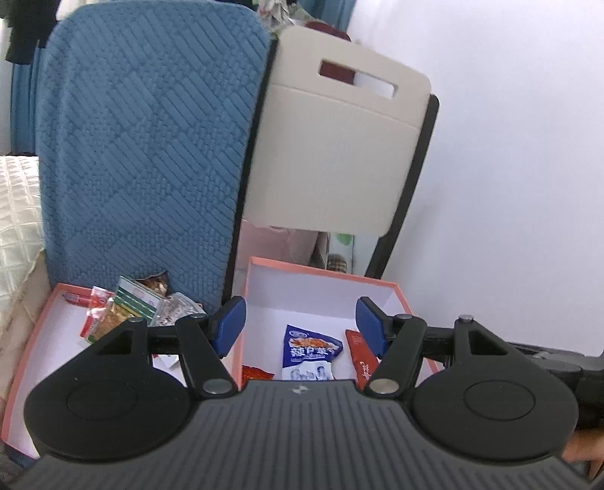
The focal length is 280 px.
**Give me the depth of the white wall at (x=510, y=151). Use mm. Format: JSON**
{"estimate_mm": 464}

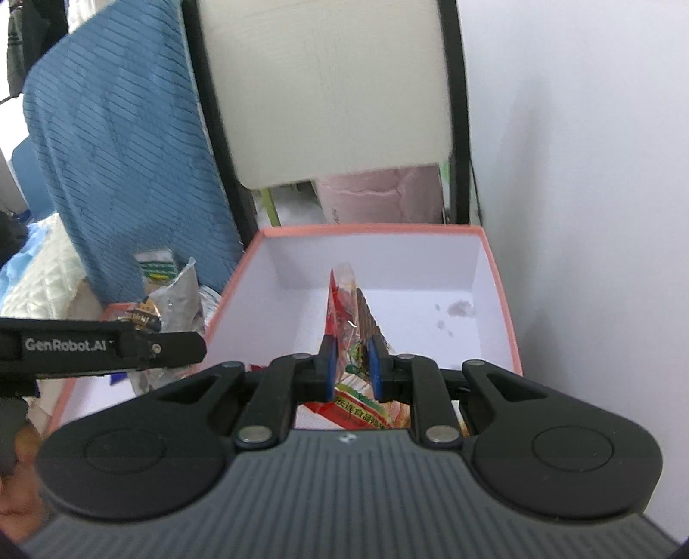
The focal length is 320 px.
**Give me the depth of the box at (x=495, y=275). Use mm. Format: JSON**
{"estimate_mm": 321}

